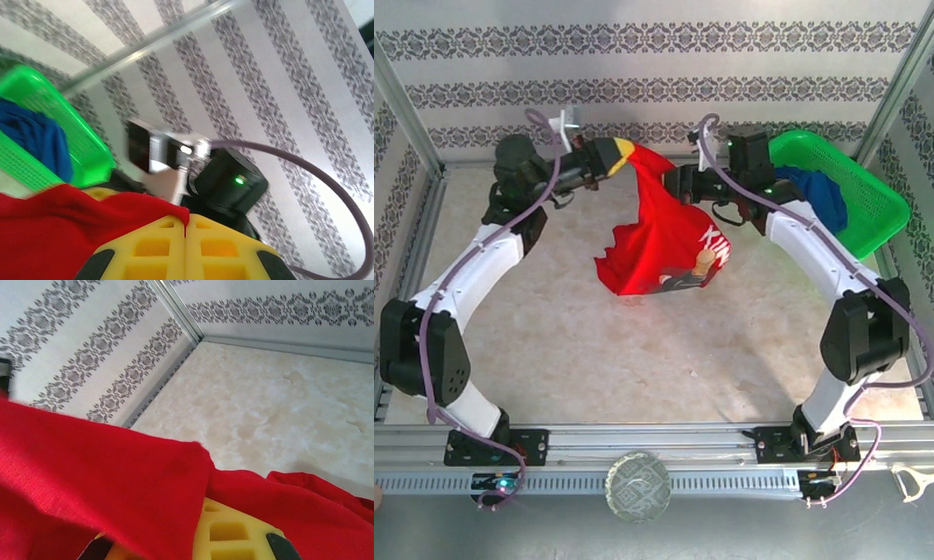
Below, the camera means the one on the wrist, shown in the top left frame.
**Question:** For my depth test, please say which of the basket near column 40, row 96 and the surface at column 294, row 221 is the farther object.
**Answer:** surface at column 294, row 221

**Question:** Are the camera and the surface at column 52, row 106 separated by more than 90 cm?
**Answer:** No.

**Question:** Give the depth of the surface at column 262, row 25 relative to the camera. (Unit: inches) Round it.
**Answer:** 27

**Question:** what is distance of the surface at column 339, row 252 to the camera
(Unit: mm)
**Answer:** 698

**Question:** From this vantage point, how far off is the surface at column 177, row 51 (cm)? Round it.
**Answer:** 73

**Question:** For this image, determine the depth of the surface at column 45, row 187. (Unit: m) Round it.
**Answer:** 0.49

